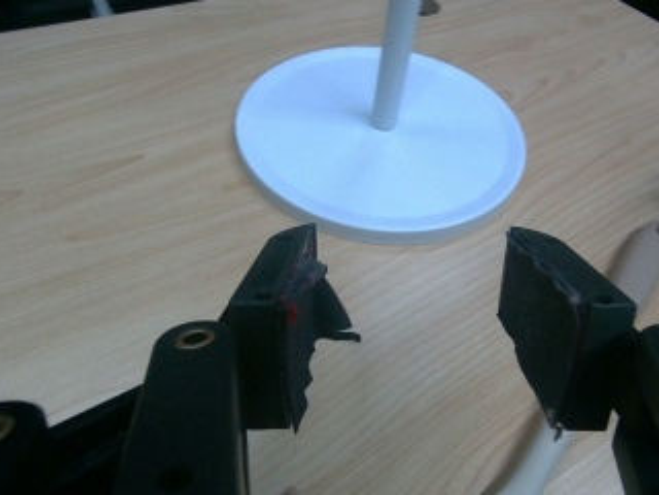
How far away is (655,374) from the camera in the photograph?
0.060 metres

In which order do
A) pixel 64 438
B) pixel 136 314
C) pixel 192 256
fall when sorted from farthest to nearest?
pixel 192 256 → pixel 136 314 → pixel 64 438

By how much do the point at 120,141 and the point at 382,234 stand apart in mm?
194

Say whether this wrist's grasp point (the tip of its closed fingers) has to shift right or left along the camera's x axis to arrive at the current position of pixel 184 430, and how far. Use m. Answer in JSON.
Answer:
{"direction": "left", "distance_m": 0.038}

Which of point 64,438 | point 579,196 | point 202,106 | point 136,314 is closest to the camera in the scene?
point 64,438

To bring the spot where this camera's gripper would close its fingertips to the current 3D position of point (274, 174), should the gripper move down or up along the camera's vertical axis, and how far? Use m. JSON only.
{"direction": "up", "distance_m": 0.048}

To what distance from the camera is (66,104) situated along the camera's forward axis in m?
0.341

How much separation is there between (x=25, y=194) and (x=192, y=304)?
0.135 meters

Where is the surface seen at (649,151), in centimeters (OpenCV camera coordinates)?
(25.8, -7.7, 33.6)

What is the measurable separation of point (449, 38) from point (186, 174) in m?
0.294

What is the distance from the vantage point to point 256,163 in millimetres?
294

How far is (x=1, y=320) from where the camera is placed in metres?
0.238

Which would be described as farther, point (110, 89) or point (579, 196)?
point (110, 89)

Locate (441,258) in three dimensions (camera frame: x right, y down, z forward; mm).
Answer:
(68, 7, 266)

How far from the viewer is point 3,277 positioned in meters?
0.253

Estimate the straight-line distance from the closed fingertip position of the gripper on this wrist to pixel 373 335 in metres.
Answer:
0.132

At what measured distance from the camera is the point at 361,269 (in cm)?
26.0

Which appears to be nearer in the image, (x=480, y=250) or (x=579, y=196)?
(x=480, y=250)

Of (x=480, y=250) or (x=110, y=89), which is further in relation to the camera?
(x=110, y=89)

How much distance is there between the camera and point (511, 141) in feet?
1.047

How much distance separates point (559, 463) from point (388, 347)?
0.095 metres

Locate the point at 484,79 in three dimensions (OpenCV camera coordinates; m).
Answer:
(0.139, -0.150, 0.388)

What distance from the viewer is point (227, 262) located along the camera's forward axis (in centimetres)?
26.1

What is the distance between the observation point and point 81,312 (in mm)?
241

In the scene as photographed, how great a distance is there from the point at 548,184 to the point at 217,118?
247 mm

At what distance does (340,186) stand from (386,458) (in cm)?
16.0

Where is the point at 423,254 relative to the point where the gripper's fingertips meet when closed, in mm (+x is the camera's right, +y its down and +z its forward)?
(37, 2, 157)
